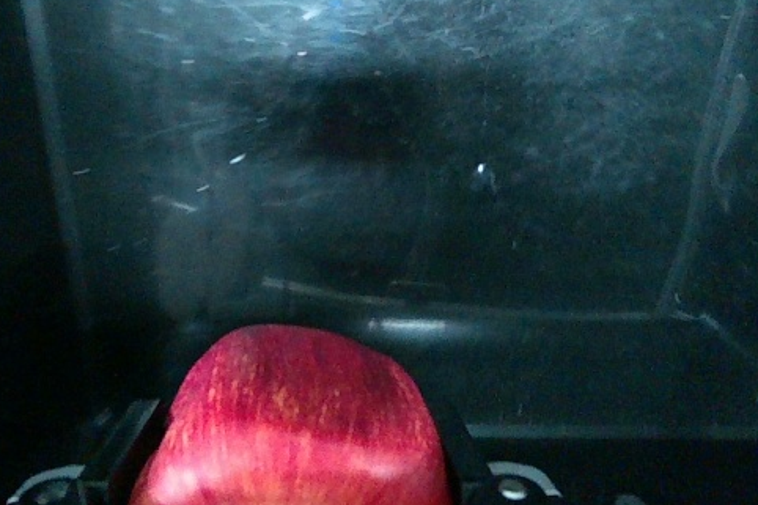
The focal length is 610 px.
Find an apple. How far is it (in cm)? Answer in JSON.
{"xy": [299, 455], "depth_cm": 11.0}
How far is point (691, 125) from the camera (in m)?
0.20
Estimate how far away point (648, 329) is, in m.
0.23
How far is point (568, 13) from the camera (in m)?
0.19
